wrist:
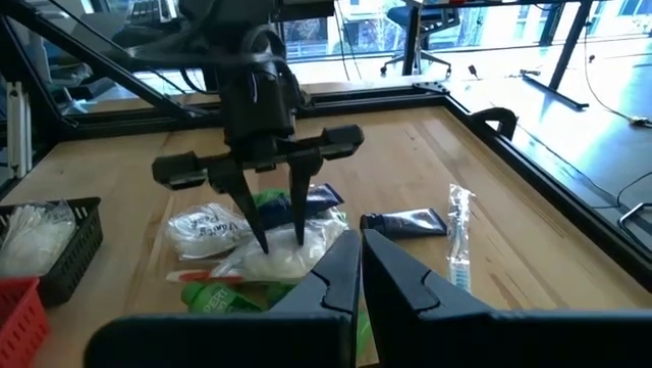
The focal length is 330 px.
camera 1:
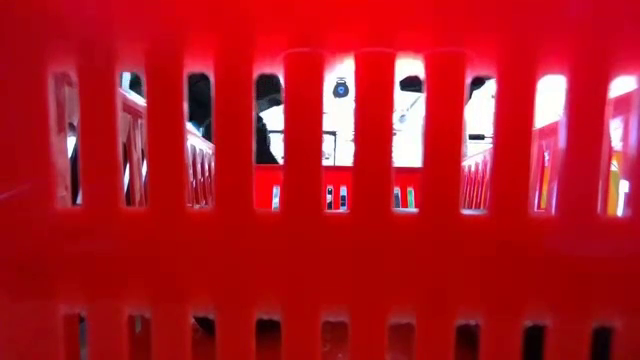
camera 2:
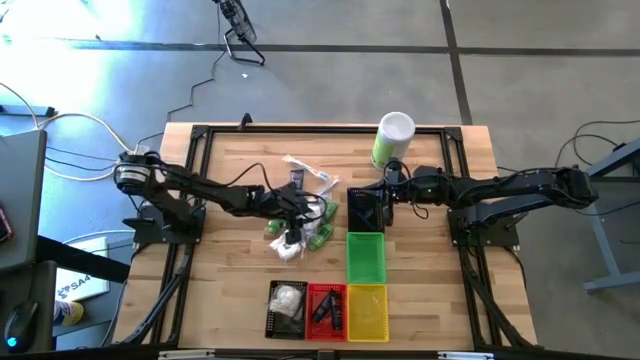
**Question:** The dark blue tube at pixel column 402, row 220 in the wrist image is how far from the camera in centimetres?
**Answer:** Approximately 38 cm.

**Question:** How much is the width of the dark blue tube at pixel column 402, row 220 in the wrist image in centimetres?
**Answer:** Approximately 3 cm.

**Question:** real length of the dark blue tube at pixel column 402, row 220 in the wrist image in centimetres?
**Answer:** Approximately 10 cm.

